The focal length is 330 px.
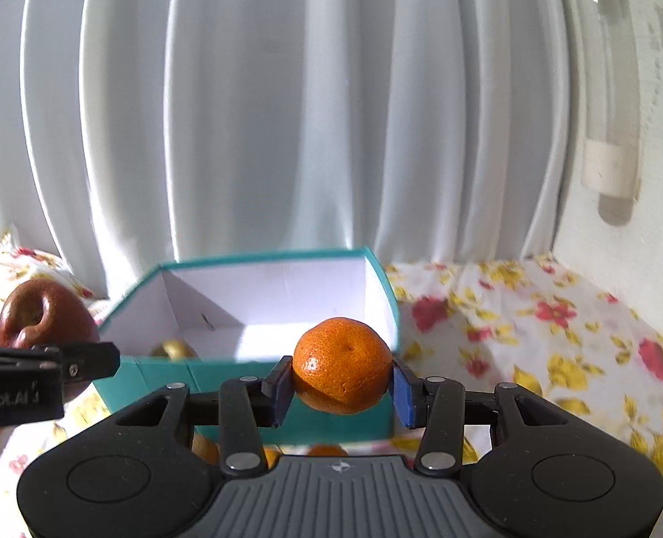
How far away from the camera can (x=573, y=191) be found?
0.516 metres

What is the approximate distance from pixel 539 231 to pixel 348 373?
0.643 meters

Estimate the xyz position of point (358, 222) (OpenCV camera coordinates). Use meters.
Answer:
(0.046, -0.078, 0.555)

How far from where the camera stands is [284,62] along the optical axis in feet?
1.417

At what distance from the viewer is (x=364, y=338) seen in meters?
0.132

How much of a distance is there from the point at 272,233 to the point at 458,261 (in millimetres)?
353

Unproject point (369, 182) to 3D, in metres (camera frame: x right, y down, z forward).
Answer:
(0.062, -0.142, 0.528)

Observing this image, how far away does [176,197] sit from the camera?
0.477 meters

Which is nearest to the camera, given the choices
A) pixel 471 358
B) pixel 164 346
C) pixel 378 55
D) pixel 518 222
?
pixel 164 346

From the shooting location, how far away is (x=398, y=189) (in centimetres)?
53.1

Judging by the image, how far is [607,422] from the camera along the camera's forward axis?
0.232 meters

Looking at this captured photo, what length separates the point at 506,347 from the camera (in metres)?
0.373

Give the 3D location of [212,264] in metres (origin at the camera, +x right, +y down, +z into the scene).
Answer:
(-0.157, -0.007, 0.419)

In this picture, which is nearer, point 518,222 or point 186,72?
point 186,72

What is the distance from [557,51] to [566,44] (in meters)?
0.026

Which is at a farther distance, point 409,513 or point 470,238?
point 470,238

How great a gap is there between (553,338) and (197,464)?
0.470m

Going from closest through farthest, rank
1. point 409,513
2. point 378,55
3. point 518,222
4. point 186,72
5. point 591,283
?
1. point 409,513
2. point 186,72
3. point 378,55
4. point 591,283
5. point 518,222

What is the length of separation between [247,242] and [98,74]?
406mm

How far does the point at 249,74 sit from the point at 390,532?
0.534 meters

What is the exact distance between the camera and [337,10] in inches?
15.30

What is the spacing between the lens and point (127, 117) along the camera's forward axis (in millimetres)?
419
